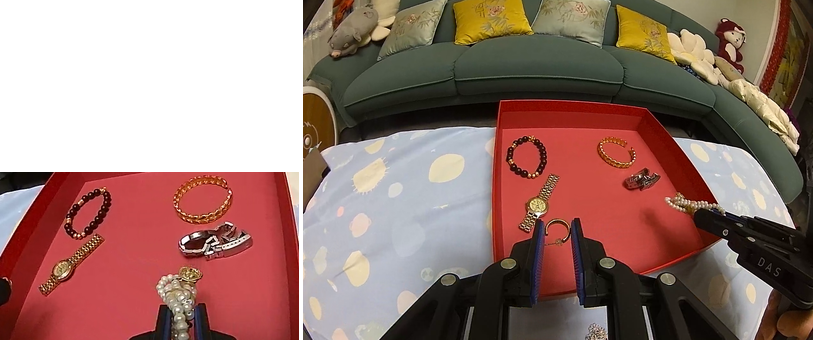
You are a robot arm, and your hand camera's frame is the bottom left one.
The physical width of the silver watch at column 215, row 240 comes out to 2.3 centimetres.
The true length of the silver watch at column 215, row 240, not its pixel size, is 5.4 centimetres.
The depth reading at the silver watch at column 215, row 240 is 21.2 centimetres.
